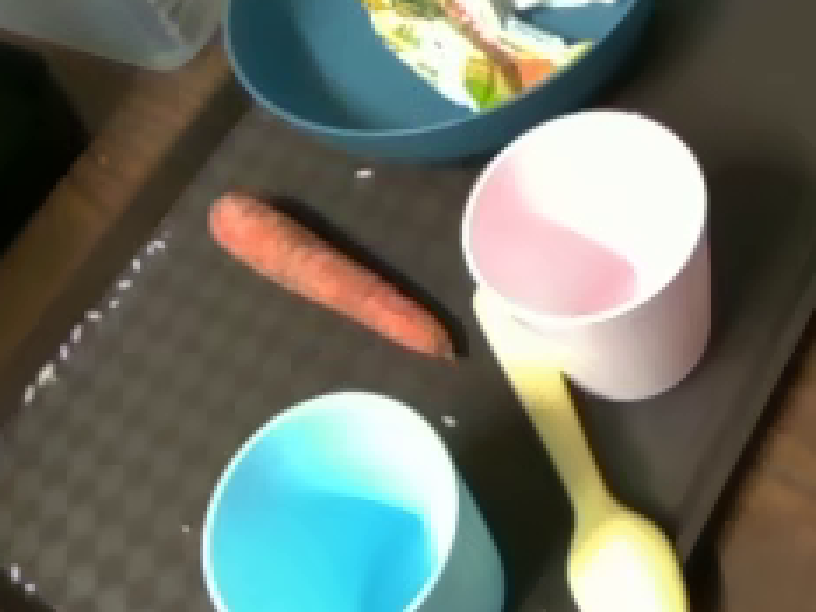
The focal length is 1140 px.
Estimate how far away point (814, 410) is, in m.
0.39
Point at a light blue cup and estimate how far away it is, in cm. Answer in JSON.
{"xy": [355, 582], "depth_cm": 36.1}
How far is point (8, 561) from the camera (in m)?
0.44
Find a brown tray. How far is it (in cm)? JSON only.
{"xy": [807, 22], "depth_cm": 47.6}
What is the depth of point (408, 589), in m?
0.37
